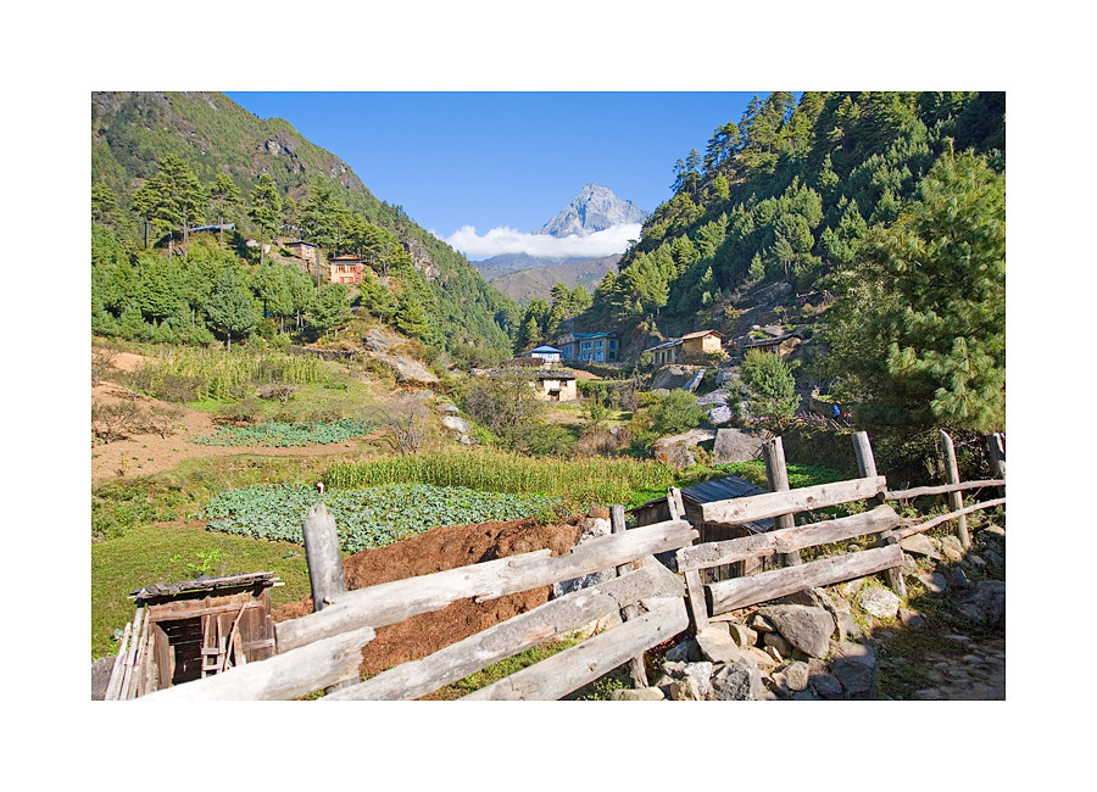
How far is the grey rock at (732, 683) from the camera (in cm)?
409.0
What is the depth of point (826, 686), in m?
4.363
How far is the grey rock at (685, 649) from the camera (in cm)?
473.6
